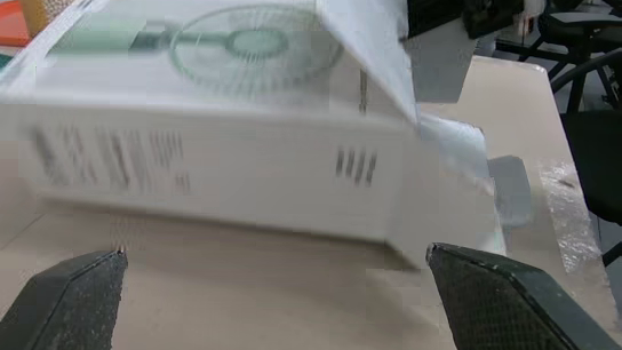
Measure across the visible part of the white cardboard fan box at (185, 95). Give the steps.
True span ≈ 27.0 cm
Edges: (9, 63), (446, 144)
Span in pixels = √((446 - 9)² + (144 - 63)²) = 444 px
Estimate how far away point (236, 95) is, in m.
0.25
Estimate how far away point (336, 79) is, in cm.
25.4
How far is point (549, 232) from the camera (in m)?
0.33
